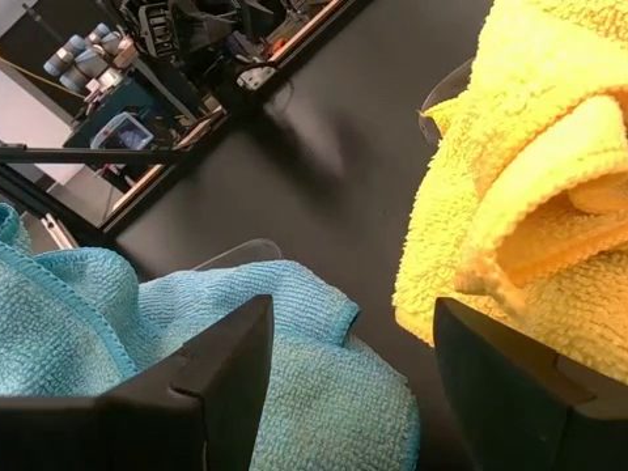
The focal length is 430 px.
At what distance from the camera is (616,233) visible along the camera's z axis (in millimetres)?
83

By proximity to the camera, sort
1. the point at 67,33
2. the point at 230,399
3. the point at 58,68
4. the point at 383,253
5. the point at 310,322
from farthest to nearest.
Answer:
the point at 67,33 > the point at 58,68 > the point at 383,253 > the point at 310,322 > the point at 230,399

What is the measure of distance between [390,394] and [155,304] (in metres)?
0.10

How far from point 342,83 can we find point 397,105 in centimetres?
15.2

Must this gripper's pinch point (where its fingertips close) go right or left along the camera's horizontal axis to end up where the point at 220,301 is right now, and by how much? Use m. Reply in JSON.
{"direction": "left", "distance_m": 0.047}

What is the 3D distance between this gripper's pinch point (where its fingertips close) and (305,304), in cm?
5.0

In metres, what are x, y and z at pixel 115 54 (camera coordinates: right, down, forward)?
(-1.189, -1.088, 2.541)

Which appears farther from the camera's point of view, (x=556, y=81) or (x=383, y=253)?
(x=383, y=253)

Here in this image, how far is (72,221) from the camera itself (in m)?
0.74

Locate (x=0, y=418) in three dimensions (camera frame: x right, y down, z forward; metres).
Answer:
(-0.026, 0.015, 0.035)

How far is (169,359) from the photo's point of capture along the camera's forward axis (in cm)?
7.0

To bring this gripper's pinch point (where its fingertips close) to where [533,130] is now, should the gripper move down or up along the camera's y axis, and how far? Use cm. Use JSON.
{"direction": "up", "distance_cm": 3.9}

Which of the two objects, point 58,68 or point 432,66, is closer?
point 432,66

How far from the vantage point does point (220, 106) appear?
78.5 centimetres

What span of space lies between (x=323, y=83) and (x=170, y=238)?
12.34 inches

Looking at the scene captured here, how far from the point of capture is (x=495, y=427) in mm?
77

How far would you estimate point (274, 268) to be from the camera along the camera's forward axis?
0.17 metres

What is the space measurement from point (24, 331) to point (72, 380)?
2.1cm

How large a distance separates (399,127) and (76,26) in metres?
3.40

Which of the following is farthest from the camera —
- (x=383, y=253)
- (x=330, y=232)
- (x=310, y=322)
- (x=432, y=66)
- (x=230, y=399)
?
(x=432, y=66)

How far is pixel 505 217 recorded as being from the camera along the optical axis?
79mm

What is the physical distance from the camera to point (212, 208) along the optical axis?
0.58 m

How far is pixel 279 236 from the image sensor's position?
424mm

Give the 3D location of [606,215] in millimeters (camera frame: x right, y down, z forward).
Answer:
(58, -4, 83)

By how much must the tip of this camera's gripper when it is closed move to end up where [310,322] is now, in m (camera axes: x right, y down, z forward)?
(-0.012, 0.012, 0.043)

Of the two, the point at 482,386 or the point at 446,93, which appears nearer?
the point at 482,386

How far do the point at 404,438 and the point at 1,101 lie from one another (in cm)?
472.0
